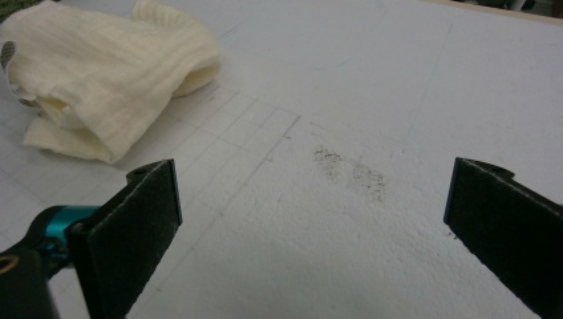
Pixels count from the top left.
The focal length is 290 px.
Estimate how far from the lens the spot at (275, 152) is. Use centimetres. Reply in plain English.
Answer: The camera is 19.4 cm from the spot at (275, 152).
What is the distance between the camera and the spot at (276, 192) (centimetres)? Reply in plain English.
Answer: Estimated at 17.3 cm.
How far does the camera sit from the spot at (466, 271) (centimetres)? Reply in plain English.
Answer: Approximately 14.0 cm.
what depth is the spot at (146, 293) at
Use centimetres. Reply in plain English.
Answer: It's 13.7 cm away.
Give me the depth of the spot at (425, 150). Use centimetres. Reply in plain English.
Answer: I'd estimate 19.2 cm.
